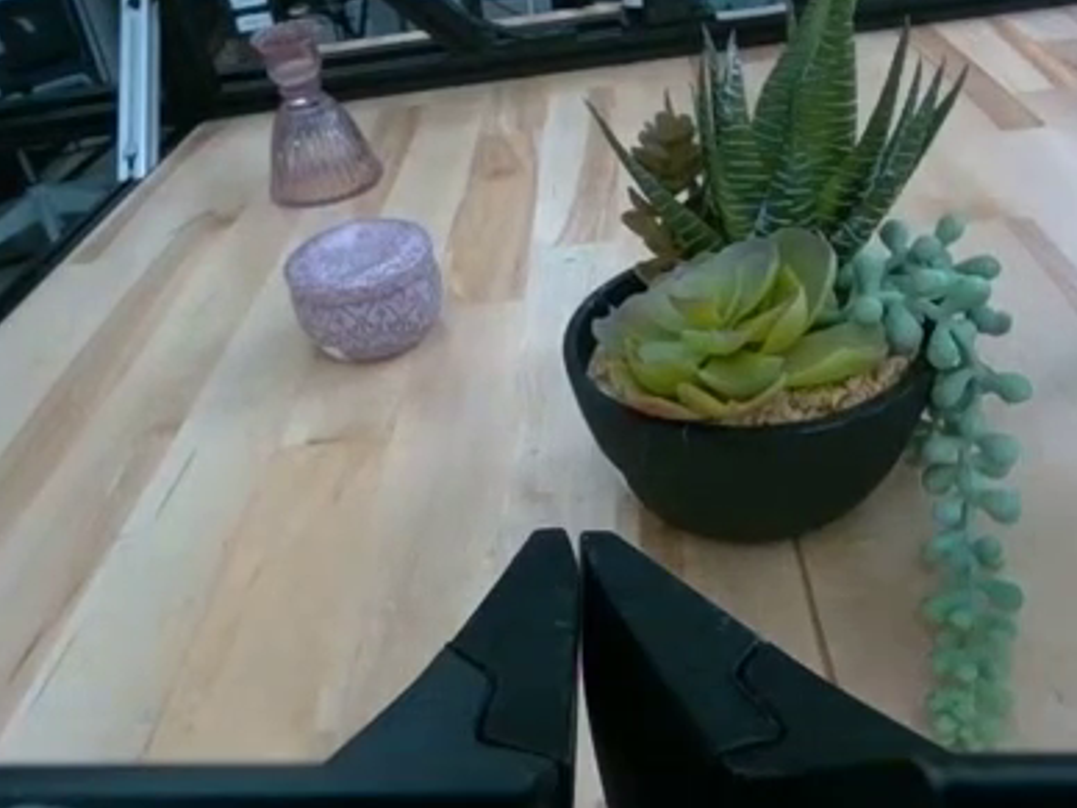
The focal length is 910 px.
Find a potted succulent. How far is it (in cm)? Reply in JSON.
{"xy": [778, 365], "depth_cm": 21.6}
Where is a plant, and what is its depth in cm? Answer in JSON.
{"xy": [711, 342], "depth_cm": 22.1}
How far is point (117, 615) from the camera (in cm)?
27.9
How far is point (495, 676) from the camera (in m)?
0.07
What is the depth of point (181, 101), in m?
0.68
